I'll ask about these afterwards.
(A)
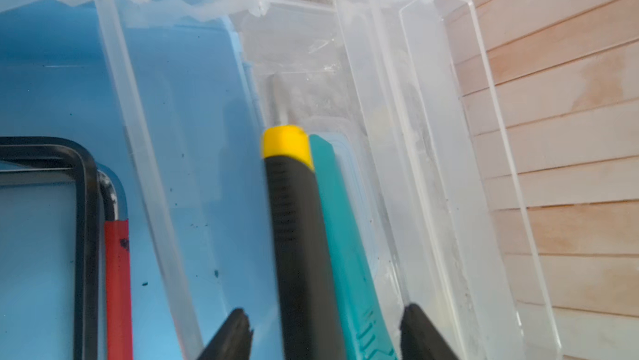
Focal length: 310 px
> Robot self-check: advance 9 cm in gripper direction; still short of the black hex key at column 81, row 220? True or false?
False.
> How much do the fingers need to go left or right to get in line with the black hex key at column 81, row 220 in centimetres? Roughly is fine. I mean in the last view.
11 cm to the left.
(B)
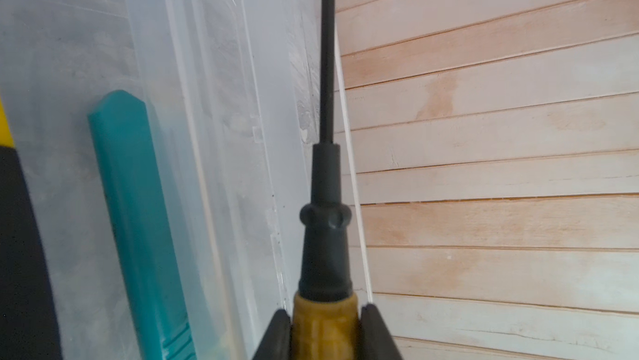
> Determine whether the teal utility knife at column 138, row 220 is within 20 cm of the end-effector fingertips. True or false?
True.
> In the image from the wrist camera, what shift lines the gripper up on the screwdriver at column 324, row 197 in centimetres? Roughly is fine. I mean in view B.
0 cm to the right, 3 cm up.
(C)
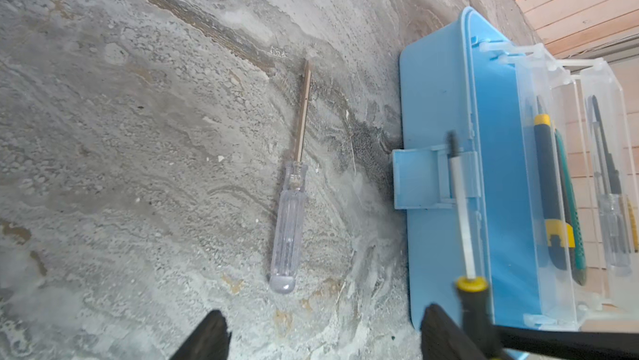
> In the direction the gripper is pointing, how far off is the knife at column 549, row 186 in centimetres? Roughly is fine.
19 cm.
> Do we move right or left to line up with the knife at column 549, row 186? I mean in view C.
Right.
